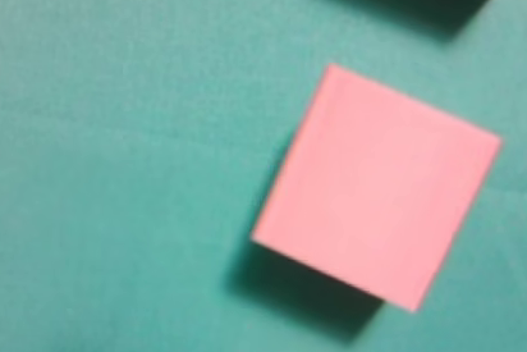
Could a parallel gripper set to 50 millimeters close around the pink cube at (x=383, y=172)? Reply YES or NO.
YES
